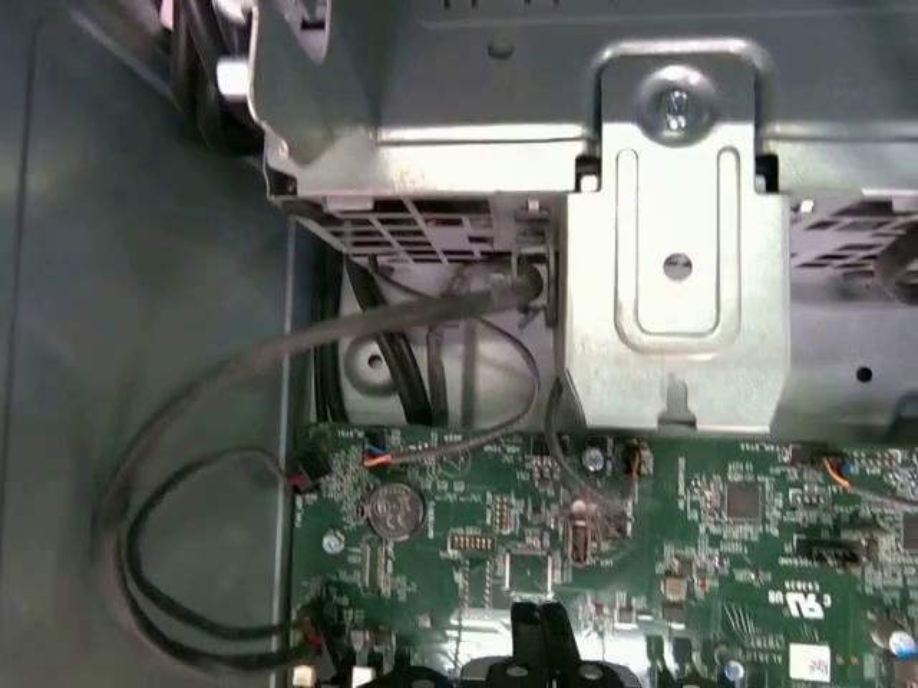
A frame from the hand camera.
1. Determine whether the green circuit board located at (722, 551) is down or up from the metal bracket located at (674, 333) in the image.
Down.
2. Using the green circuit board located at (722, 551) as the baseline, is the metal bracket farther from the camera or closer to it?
Closer.
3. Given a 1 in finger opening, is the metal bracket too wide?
Yes.
